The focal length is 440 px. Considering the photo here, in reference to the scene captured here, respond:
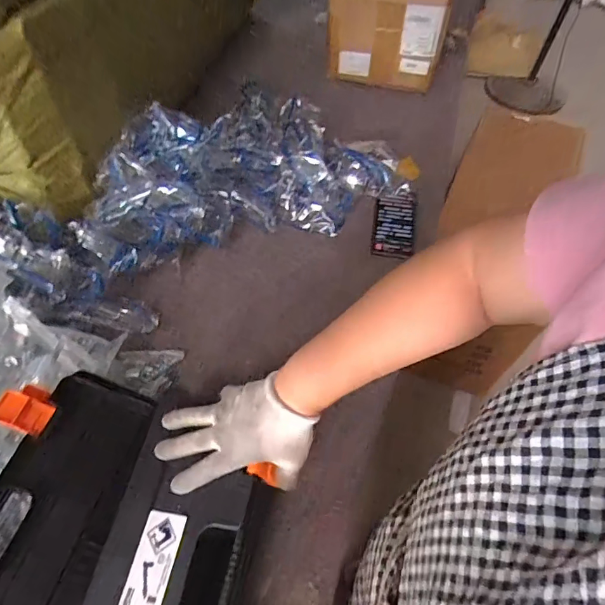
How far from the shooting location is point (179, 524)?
1.384 feet

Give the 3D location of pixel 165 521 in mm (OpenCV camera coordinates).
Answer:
(-132, 212, 425)

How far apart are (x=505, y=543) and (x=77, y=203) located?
732 mm

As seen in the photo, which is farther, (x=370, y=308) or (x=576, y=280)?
(x=370, y=308)

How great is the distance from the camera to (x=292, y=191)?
799 mm

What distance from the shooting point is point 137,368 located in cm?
61.6

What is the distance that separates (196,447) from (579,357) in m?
0.358

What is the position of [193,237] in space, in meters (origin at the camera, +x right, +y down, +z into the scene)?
(-0.175, -0.105, 0.707)

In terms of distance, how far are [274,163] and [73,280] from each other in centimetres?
39.3

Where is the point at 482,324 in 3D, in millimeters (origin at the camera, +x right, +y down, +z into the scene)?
(166, 20, 406)

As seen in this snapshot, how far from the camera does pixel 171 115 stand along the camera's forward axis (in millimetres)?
730

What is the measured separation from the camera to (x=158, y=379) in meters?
0.602

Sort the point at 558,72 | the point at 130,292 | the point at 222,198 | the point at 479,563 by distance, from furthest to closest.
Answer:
the point at 558,72 > the point at 222,198 > the point at 130,292 > the point at 479,563

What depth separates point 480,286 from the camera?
37.4cm

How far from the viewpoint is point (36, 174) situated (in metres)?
0.654

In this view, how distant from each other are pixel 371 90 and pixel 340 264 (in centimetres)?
68.7

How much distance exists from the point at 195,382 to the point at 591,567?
1.782 ft

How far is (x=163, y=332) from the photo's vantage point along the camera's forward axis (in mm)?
671

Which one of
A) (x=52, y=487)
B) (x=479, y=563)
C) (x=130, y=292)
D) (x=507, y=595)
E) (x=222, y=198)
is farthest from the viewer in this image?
(x=222, y=198)

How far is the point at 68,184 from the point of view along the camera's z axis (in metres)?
0.684

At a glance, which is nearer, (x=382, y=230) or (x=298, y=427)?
(x=298, y=427)

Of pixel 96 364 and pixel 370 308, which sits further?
pixel 96 364

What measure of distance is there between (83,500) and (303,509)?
0.257 metres
